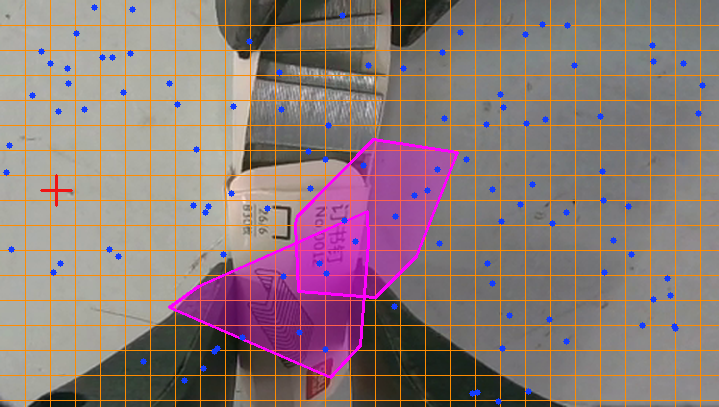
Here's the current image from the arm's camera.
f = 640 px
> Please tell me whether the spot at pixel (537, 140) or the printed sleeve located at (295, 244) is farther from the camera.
spot at pixel (537, 140)
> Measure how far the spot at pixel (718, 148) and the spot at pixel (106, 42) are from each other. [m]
0.15
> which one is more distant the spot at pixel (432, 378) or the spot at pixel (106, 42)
spot at pixel (106, 42)
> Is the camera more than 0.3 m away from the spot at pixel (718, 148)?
No
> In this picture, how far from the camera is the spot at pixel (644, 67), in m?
0.16
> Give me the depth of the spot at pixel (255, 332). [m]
0.13
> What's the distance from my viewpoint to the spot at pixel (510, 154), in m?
0.16
